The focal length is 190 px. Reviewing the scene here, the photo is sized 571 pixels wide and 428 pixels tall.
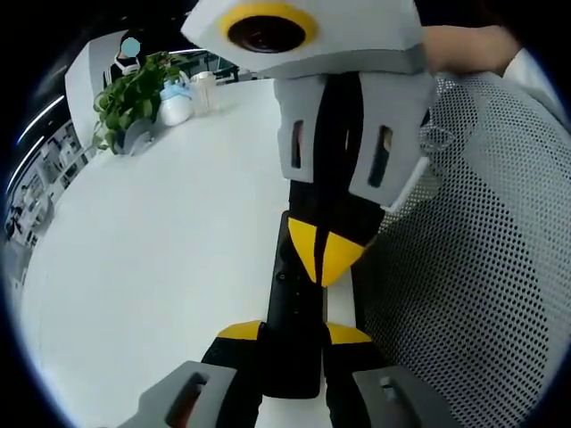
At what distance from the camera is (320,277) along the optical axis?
0.126 meters

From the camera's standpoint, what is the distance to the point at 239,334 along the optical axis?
0.268 feet

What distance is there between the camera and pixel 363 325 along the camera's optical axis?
0.414 ft

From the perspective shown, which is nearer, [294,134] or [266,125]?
[294,134]

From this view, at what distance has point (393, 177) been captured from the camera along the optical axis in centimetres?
6.9

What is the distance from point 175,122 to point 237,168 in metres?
0.419

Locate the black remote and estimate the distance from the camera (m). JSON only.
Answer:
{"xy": [294, 312], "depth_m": 0.114}

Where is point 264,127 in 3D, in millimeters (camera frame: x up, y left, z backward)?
(198, 60, -342)

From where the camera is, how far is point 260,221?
0.628ft

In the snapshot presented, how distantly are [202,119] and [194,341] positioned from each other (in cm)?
52.1

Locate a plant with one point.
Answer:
[134, 94]

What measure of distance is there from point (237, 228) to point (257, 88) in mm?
712

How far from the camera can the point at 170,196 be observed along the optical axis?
0.221 m

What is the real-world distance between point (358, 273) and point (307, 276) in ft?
0.163

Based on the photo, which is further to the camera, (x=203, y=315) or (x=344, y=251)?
(x=203, y=315)

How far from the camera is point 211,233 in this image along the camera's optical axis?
0.183m

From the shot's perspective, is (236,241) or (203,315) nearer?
(203,315)

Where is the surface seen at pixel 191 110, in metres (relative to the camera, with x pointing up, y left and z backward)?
(0.363, 0.325, -0.447)

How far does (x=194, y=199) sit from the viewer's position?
0.215 meters
